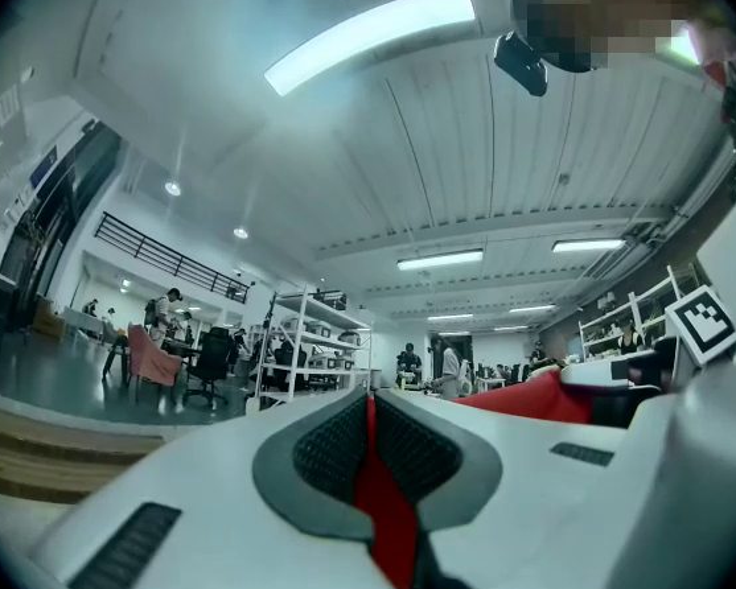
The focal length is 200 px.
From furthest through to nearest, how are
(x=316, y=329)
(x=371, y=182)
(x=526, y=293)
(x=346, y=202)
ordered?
(x=526, y=293) > (x=316, y=329) > (x=346, y=202) > (x=371, y=182)

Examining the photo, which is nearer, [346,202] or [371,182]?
[371,182]

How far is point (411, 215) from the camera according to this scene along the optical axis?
7.755ft

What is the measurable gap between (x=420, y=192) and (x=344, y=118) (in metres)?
1.096

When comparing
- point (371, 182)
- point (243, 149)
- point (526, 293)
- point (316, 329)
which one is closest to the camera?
point (243, 149)

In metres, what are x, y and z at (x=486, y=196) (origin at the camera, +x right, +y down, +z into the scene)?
(1.348, -1.113, 1.924)

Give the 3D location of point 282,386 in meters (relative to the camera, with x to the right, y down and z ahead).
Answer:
(-1.378, 1.484, 2.912)

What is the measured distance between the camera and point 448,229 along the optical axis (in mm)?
2397

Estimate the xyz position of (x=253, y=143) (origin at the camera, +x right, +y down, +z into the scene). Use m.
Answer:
(-0.957, -1.257, 1.278)

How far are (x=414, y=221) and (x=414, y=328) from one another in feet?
12.474

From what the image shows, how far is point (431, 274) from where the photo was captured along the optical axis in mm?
3784

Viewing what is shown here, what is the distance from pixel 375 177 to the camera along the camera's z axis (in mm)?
1866

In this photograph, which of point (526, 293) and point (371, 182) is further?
point (526, 293)

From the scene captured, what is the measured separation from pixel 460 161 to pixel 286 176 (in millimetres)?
1772

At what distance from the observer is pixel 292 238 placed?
2811 mm

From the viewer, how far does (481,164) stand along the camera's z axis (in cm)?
156.8

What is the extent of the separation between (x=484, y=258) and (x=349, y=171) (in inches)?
102.40

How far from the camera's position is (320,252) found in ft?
10.350

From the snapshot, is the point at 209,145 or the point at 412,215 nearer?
the point at 209,145

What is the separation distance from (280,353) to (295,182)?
2.340 m

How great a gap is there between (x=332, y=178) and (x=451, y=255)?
173.7 centimetres

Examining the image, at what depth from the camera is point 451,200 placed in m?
2.059

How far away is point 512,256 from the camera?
2.955 metres
